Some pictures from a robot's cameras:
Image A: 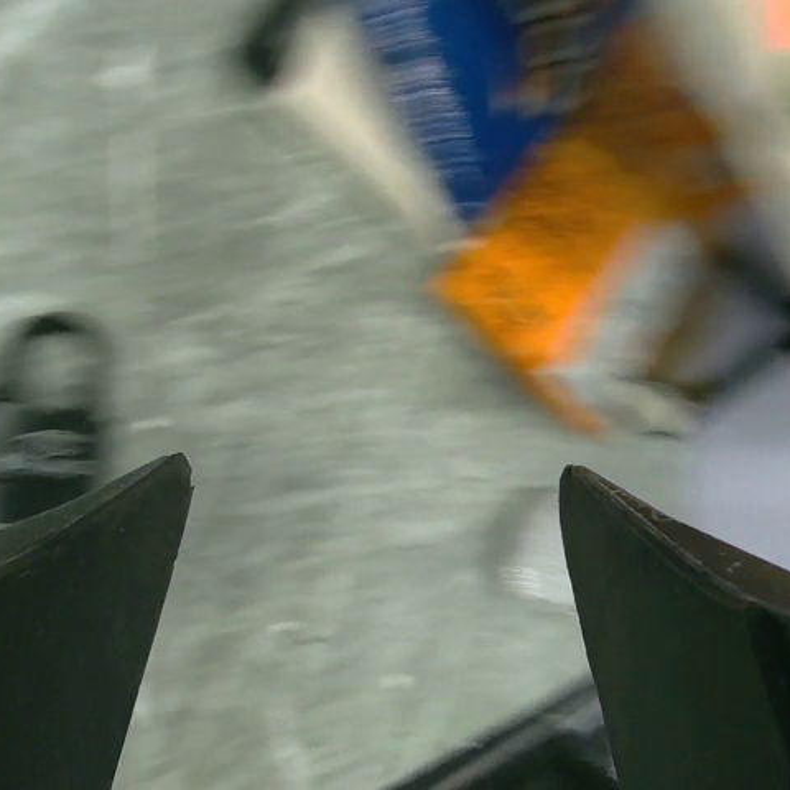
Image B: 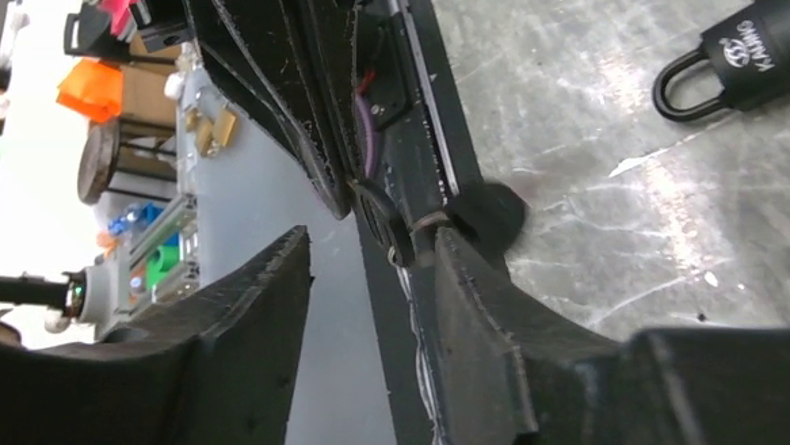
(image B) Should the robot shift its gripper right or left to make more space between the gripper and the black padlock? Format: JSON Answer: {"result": "left"}
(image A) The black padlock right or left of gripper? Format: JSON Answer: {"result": "left"}
